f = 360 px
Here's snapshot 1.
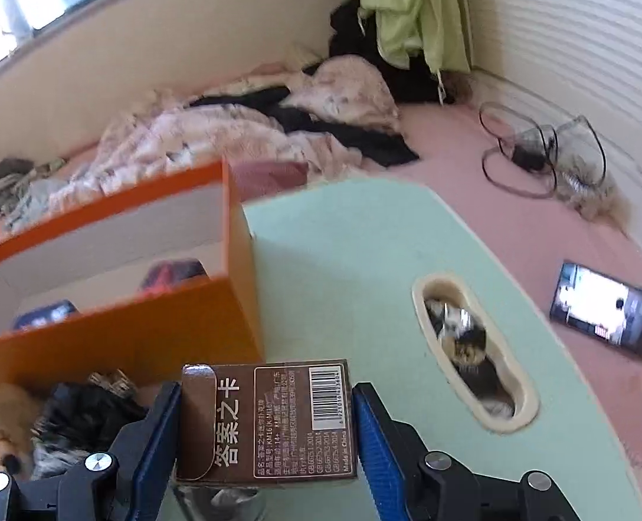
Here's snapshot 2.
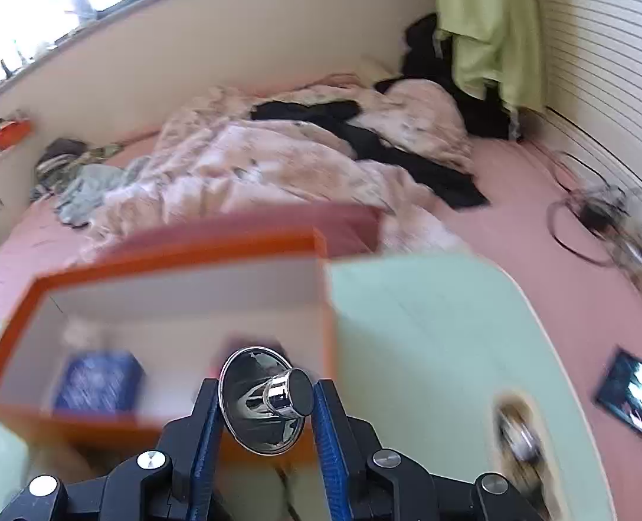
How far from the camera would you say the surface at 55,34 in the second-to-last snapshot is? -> That's 0.798 metres.
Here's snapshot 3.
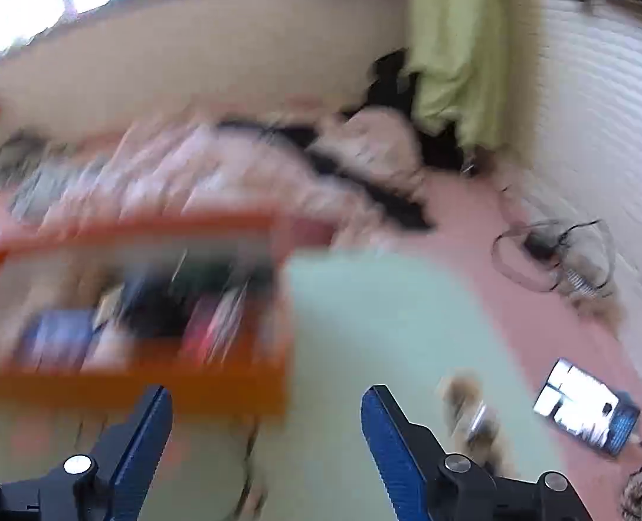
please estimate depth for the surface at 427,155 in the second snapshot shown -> It's 0.645 metres away.
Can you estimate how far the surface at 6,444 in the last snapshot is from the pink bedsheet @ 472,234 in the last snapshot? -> Looks like 0.715 metres.
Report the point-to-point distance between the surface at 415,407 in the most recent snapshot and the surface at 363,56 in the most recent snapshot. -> approx 0.944 metres
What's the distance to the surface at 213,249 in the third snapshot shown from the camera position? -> Estimated at 0.267 metres.
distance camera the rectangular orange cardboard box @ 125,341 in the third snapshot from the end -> That's 0.150 metres.
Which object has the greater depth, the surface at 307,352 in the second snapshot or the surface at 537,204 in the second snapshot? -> The surface at 537,204 in the second snapshot is more distant.
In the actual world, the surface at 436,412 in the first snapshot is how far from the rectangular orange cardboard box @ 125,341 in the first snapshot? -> Straight line: 0.148 metres.
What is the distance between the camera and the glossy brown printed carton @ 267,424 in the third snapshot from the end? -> 0.100 metres.
